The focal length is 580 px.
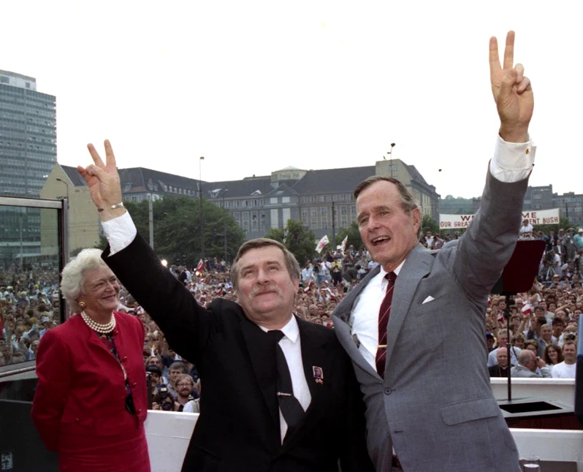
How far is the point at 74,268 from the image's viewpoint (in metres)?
3.28

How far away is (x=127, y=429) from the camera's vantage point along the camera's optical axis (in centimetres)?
310

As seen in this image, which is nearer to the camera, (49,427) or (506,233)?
(506,233)

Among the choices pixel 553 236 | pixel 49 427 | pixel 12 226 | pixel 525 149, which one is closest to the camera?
pixel 525 149

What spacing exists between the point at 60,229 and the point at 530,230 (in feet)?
60.6

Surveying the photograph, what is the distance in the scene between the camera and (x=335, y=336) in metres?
2.56

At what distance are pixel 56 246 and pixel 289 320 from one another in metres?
2.16

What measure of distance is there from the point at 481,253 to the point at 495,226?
0.12 metres

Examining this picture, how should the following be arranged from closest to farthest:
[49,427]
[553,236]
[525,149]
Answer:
[525,149]
[49,427]
[553,236]

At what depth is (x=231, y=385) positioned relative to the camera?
7.43 feet

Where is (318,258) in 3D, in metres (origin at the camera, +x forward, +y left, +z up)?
(34.56, -1.61, -1.34)

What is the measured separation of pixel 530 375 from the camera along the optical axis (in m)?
6.74

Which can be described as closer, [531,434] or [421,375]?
[421,375]

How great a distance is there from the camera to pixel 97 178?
224cm

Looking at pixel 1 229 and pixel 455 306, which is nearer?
pixel 455 306

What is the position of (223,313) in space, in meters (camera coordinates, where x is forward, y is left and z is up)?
(2.46, 0.29, -0.33)

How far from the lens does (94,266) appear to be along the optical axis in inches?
129

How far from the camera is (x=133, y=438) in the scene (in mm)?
3131

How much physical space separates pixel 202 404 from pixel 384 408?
2.37 ft

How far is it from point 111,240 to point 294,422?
98cm

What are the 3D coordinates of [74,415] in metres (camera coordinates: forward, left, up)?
(3.00, 1.12, -0.93)

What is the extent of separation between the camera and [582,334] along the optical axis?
2.39 m

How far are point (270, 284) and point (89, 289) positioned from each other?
1.36 metres
